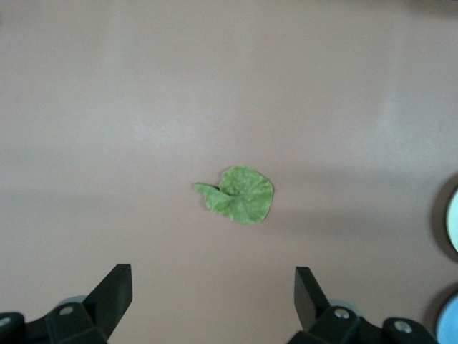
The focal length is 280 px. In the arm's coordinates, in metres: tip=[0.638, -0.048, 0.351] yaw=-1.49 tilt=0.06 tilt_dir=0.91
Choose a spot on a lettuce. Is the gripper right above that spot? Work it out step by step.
Lettuce: pixel (240, 193)
Going straight down, the gripper lands at: (234, 199)
Error right in the image ~ 0.013 m
Error up in the image ~ 0.009 m
Image right, in the arm's axes = (cos(yaw), sin(yaw)) = (cos(-1.49), sin(-1.49)) = (0.081, -0.997)
Image up, in the arm's axes = (-sin(yaw), cos(yaw)) = (0.997, 0.081)
Move = error right * image right + error up * image up = 0.013 * (0.081, -0.997) + 0.009 * (0.997, 0.081) = (0.010, -0.012) m
Target = tip + move = (0.638, -0.048) + (0.010, -0.012) = (0.648, -0.060) m
Distance to move = sqrt(0.010**2 + (-0.012)**2) = 0.016 m
Lined up (within 0.02 m)? 0.016 < 0.02, so yes
